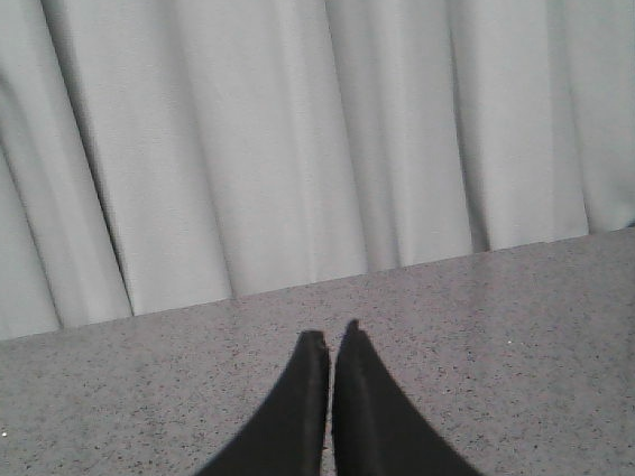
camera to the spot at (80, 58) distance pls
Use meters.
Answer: roughly 0.515 m
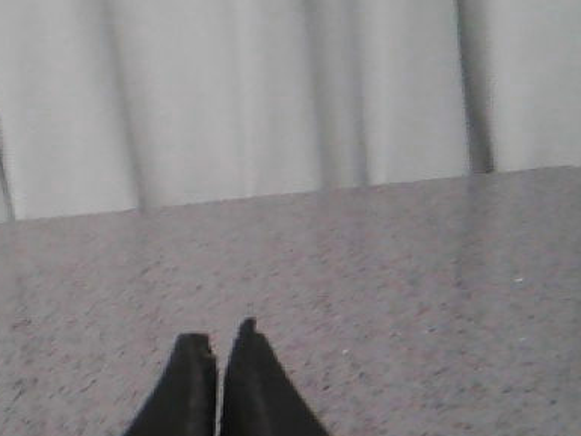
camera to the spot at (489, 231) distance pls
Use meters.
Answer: roughly 0.553 m
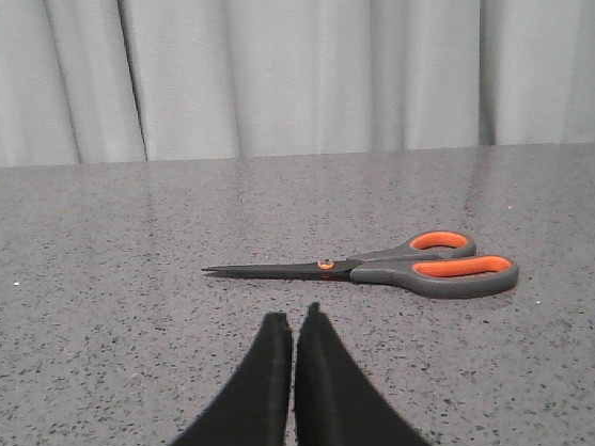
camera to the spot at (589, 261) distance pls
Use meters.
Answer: roughly 0.364 m
